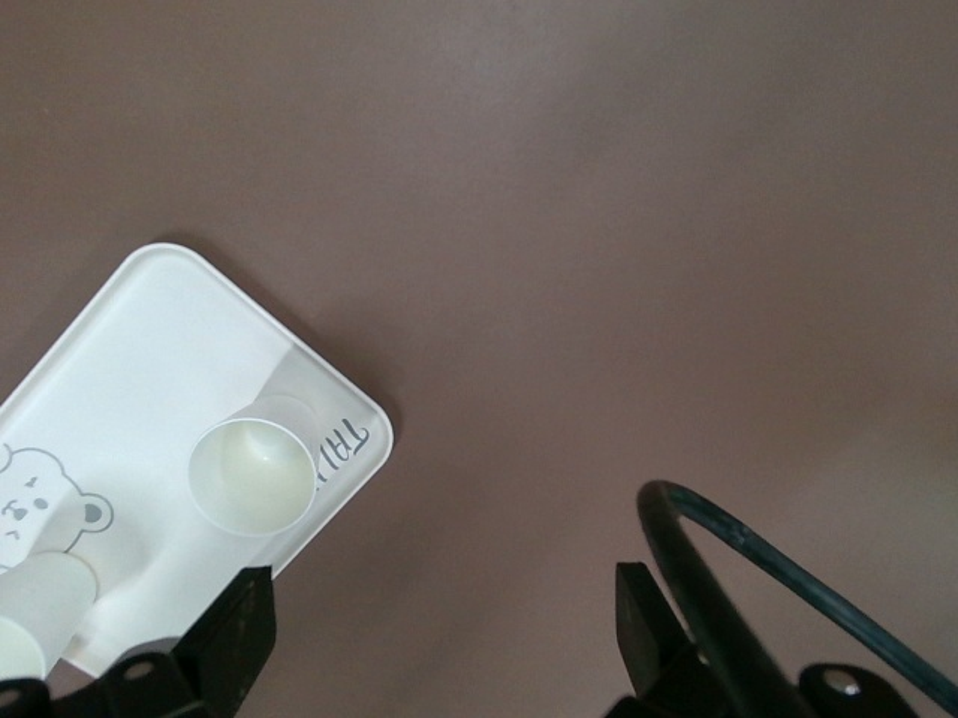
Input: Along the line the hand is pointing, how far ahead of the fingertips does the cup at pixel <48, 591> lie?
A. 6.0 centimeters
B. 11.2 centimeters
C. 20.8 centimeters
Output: C
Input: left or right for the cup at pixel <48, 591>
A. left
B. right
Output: A
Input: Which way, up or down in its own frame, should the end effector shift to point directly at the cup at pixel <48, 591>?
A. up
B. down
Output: B
